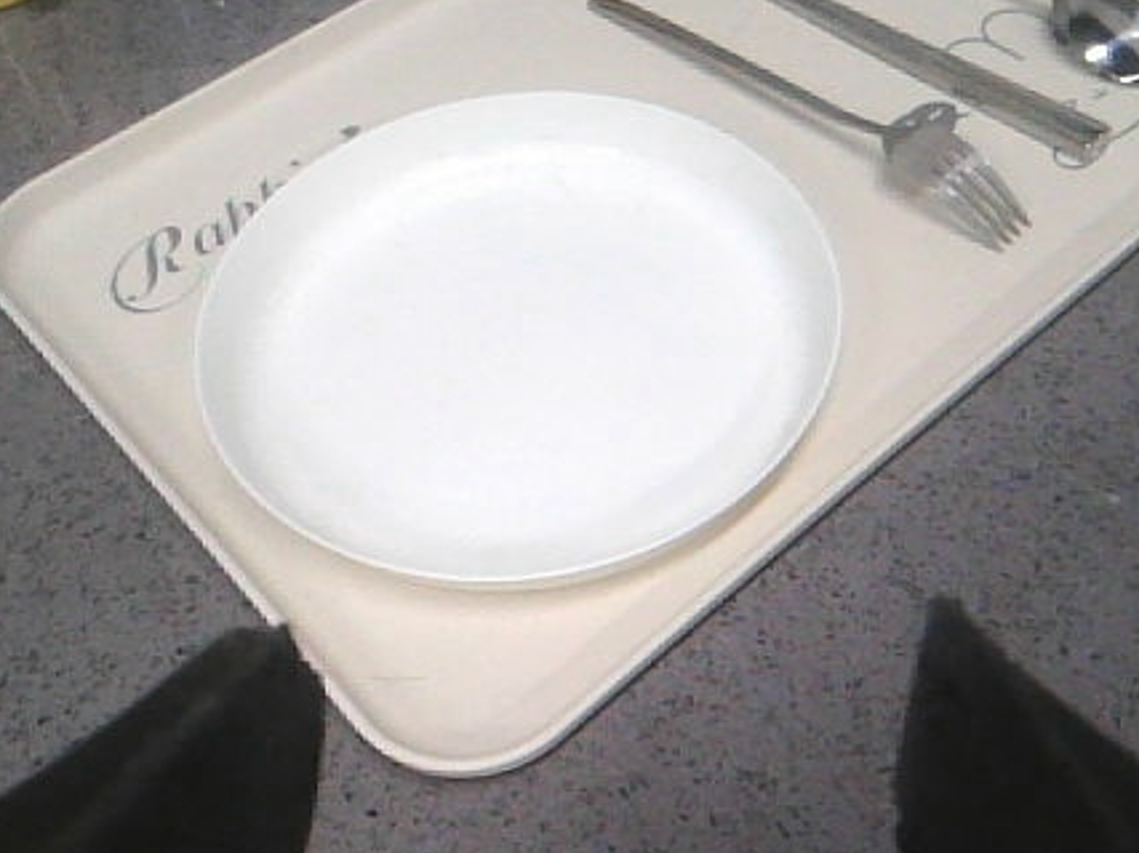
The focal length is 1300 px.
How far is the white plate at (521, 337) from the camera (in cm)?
36.7
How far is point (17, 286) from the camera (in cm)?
41.1
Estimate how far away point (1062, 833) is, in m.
0.089
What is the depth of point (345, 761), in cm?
31.5
